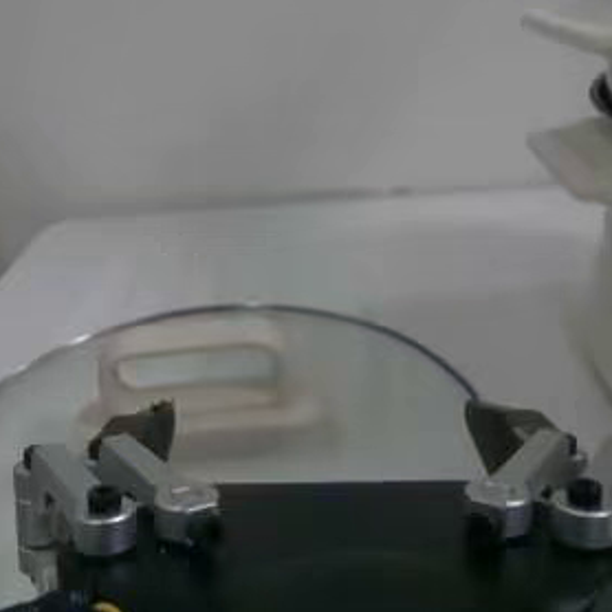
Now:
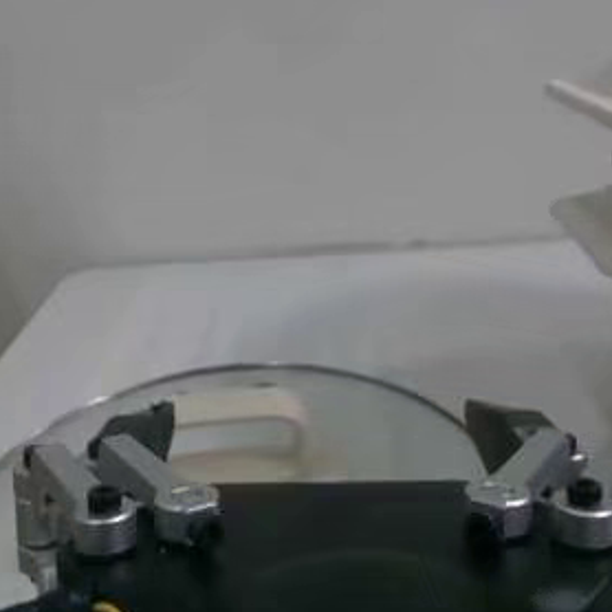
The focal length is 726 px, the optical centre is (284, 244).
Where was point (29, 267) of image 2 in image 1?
[10, 216]
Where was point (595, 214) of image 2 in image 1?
[570, 146]
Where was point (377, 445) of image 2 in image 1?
[355, 379]
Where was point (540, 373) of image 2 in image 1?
[516, 311]
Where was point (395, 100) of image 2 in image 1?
[376, 45]
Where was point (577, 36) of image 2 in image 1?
out of view
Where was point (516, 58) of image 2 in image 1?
[498, 3]
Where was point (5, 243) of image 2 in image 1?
out of view
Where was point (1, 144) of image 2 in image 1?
out of view
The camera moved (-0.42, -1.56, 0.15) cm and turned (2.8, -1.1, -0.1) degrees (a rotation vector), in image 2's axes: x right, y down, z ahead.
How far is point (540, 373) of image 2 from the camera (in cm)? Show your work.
Match in image 1: (516, 311)
Lens distortion: small
With the camera's turn undone = (516, 311) rotated by (-2.8, 1.1, 0.1) degrees = (533, 348)
Parallax in y = 348 - 373 = -25 px
Pixels from centre = 348 - 244 = 104 px
Depth = (focal length · move down - pixels from centre · move ahead) / parallax = (726 · (-1.56) - 104 · 0.15) / (-25) = (-1132.56 - 15.6) / (-25) = -1148.16 / (-25) = 45.9 cm
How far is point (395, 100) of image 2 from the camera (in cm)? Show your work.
Match in image 1: (376, 45)
Lens distortion: small
With the camera's turn undone = (376, 45) rotated by (-2.8, 1.1, 0.1) degrees = (389, 82)
Parallax in y = 82 - 100 = -18 px
Pixels from centre = 82 - 244 = -162 px
Depth = (focal length · move down - pixels from centre · move ahead) / parallax = (726 · (-1.56) - (-162) · 0.15) / (-18) = (-1132.56 - (-24.3)) / (-18) = -1108.26 / (-18) = 61.6 cm
